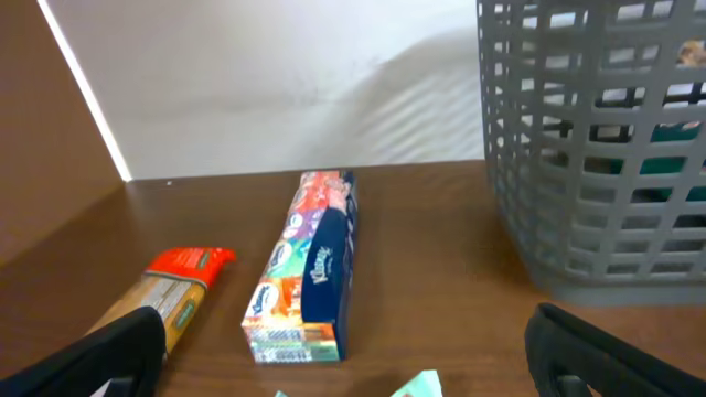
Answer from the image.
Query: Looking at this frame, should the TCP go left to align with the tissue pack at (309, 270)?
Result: yes
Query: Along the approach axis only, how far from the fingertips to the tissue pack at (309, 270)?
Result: 178 mm
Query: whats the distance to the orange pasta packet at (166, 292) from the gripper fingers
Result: 309 mm
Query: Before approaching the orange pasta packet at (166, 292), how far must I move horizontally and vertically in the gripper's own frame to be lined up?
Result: left by 179 mm; down by 158 mm
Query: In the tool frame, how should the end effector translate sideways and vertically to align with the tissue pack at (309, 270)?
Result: left by 37 mm; down by 117 mm
